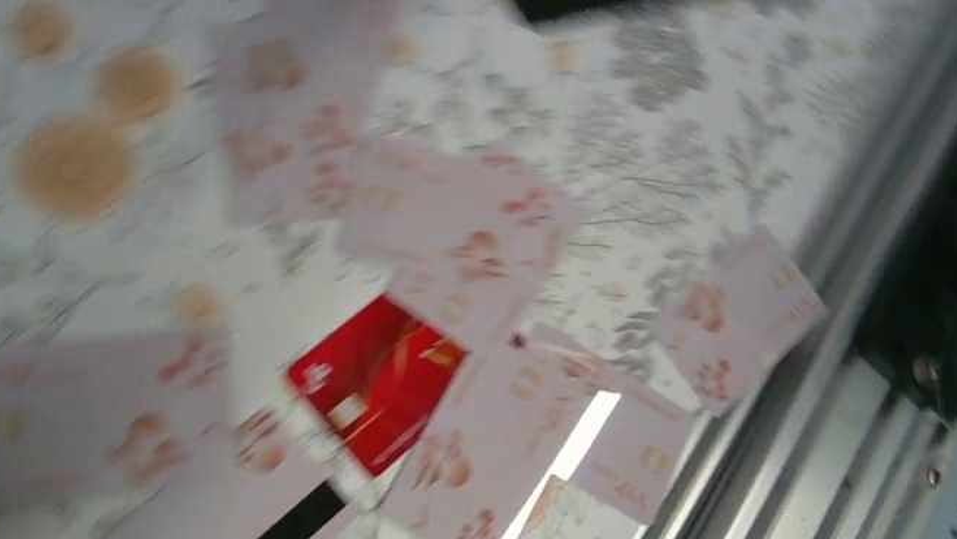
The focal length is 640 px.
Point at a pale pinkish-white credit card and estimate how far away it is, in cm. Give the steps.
Location: (742, 314)
Edges: (700, 276), (774, 362)
Apparent span = √((774 - 700)² + (362 - 276)²) = 113 px
Real span ≈ 5.4 cm
Distance = focal length × real span / apparent span = 640 × 5.4 / 113 = 30.6 cm
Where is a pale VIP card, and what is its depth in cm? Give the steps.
Location: (91, 416)
Edges: (89, 342), (101, 489)
Apparent span = √((101 - 89)² + (489 - 342)²) = 147 px
Real span ≈ 5.2 cm
Distance = focal length × real span / apparent span = 640 × 5.2 / 147 = 22.6 cm
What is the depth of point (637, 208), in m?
0.289
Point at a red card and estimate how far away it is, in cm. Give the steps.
Location: (372, 377)
Edges: (329, 425), (435, 331)
Apparent span = √((435 - 329)² + (425 - 331)²) = 142 px
Real span ≈ 5.6 cm
Distance = focal length × real span / apparent span = 640 × 5.6 / 142 = 25.2 cm
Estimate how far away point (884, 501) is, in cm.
29.5
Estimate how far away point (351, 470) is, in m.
0.242
